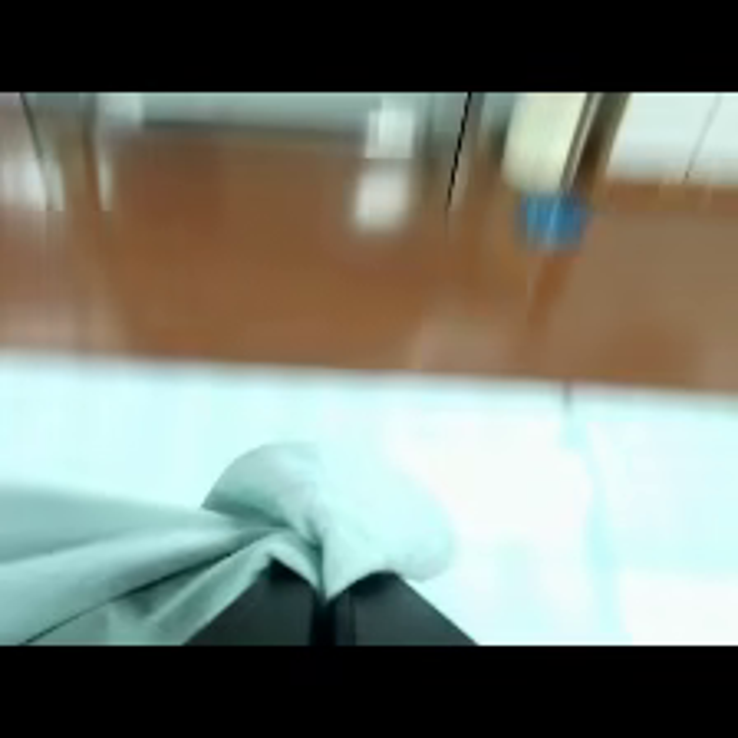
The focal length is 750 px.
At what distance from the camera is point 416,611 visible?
0.145 m
